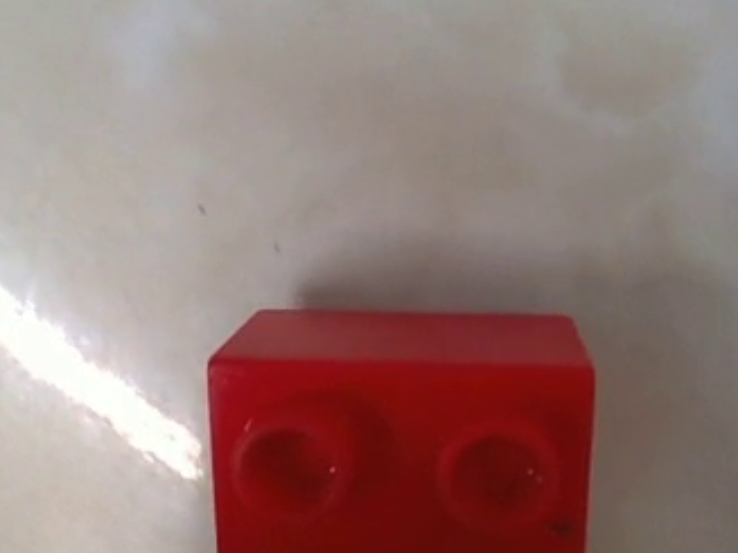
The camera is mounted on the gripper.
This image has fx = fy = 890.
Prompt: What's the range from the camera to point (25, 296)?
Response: roughly 9.9 centimeters

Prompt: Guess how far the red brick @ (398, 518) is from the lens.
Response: roughly 7.3 centimeters

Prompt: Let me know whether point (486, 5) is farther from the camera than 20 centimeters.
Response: nope

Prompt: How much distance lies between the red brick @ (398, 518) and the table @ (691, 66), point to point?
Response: roughly 5.2 centimeters

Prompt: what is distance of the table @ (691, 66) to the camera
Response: roughly 8.7 centimeters

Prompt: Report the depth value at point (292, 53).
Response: roughly 9.1 centimeters

